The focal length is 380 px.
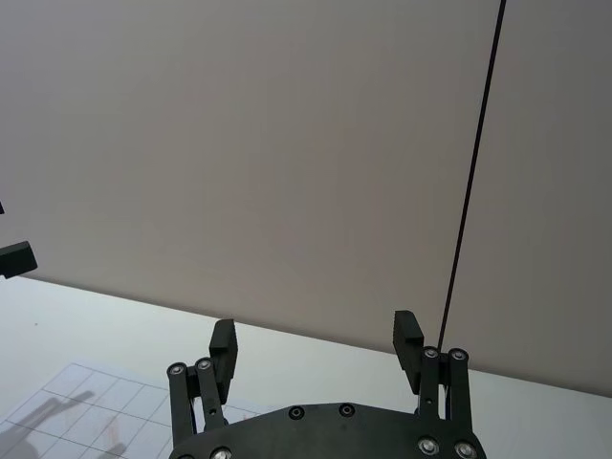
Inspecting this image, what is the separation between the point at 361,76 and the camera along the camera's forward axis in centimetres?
35.2

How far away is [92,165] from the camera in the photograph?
505 mm

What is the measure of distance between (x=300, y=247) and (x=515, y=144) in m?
0.240

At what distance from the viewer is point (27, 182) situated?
0.558 metres

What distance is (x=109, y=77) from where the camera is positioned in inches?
17.51

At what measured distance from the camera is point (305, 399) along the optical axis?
0.388 meters

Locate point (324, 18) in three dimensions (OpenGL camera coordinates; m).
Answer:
(0.017, 0.195, -0.345)

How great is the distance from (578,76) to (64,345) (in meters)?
0.591

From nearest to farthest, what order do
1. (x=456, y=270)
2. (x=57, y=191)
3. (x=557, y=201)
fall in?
1. (x=557, y=201)
2. (x=456, y=270)
3. (x=57, y=191)

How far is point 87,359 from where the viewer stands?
1.419 feet

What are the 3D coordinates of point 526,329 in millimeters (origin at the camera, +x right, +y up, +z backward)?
(226, -103, -384)

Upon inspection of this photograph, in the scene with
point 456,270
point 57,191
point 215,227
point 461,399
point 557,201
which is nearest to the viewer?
point 461,399

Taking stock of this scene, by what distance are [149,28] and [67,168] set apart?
0.791 ft

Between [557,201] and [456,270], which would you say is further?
[456,270]

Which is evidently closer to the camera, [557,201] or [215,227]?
[557,201]

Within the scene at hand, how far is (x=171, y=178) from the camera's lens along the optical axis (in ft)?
1.533

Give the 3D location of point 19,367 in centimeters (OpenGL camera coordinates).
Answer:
(-32.3, -15.5, -42.0)

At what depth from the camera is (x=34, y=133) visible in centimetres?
51.8

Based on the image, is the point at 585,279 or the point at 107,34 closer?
the point at 585,279

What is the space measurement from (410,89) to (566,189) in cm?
16.3

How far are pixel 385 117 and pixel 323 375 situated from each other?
281mm

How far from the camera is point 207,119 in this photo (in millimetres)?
421

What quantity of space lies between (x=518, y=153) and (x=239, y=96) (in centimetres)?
27.8
